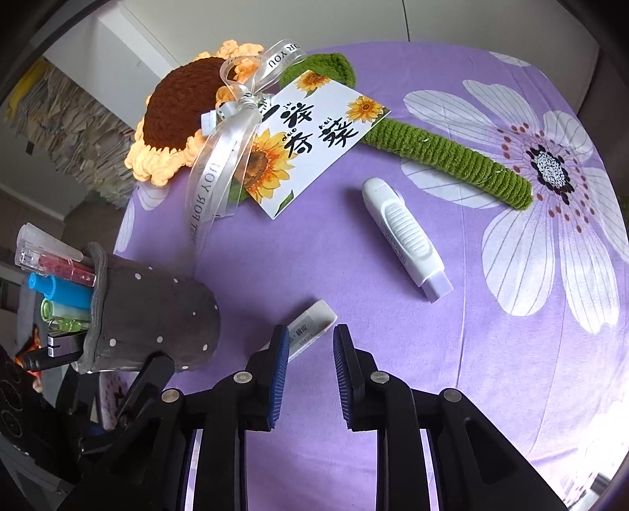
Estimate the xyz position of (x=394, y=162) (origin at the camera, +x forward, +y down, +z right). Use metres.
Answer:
(0.152, -0.074, 0.058)

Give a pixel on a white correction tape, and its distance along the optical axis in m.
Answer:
(405, 236), 0.115 m

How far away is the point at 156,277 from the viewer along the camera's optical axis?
119 mm

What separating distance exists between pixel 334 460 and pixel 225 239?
0.174 meters

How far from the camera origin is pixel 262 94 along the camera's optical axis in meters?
0.157

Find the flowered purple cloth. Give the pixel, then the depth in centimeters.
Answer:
[511,354], 9.9 centimeters

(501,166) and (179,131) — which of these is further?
(179,131)

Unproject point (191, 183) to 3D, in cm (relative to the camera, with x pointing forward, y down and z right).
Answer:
(14.3, -5.8, -8.2)

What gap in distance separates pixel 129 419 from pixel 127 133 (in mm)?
992

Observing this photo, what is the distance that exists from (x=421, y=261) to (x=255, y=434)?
14.9cm

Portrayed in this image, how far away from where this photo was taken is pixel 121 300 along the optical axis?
0.290ft

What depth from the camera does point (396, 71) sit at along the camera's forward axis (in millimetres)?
176

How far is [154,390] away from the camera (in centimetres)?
10.1

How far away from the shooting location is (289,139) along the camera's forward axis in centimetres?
15.0

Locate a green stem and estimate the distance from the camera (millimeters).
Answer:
[444, 157], 122 millimeters

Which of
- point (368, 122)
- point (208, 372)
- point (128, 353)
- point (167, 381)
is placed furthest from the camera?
point (208, 372)

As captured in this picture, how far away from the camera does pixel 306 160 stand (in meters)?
0.145

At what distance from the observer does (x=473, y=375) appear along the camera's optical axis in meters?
0.105

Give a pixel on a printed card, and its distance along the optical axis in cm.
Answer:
[311,138], 14.6 cm

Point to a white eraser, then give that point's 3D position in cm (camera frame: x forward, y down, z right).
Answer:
[311,326], at (13.7, 3.4, -0.1)

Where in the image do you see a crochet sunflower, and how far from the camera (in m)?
[177, 114], 0.168 m

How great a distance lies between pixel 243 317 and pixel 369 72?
260 millimetres
